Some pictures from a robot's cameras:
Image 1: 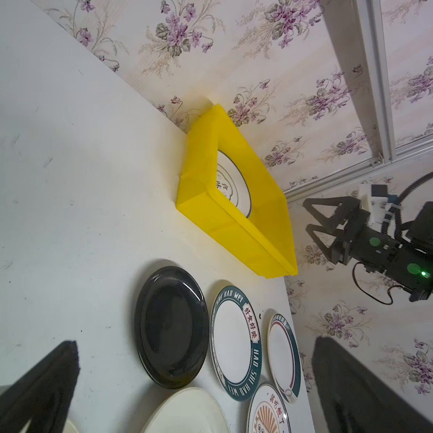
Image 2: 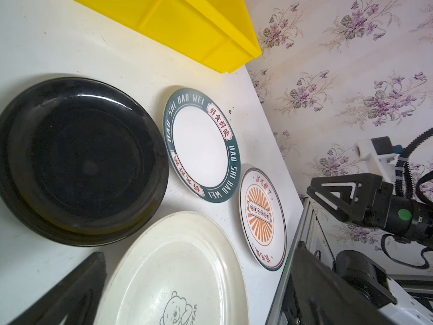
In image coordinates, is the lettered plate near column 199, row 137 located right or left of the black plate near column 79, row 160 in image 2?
right
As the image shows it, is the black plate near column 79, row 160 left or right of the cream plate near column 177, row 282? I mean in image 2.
left
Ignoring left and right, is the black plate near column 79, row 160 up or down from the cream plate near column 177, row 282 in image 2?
up
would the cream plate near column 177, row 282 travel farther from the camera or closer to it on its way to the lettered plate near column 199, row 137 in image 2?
farther
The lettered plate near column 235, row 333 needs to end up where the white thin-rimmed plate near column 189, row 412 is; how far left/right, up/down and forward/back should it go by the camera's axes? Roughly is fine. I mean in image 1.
8 centimetres left, 3 centimetres down and 15 centimetres back
